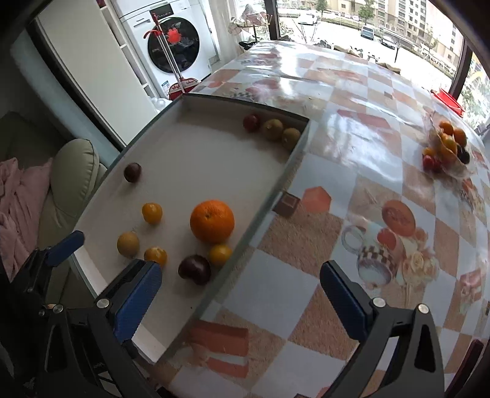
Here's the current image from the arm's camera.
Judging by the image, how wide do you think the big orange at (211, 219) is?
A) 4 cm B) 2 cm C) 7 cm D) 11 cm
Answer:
A) 4 cm
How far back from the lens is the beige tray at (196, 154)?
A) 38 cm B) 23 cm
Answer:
B) 23 cm
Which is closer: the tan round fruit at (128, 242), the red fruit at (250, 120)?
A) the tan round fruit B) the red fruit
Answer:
A) the tan round fruit
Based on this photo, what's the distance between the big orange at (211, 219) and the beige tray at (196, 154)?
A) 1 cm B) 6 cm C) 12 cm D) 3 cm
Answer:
C) 12 cm
